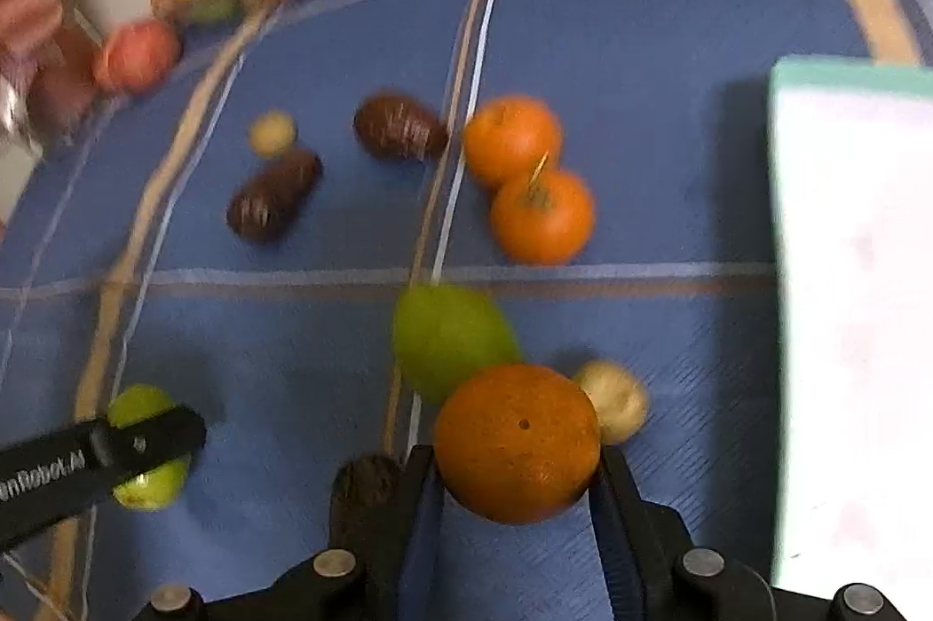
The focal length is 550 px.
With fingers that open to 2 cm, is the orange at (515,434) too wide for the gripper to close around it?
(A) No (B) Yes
(B) Yes
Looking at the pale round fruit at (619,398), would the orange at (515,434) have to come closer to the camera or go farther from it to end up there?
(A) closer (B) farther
(B) farther
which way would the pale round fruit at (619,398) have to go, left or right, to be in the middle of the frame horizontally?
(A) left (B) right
(A) left
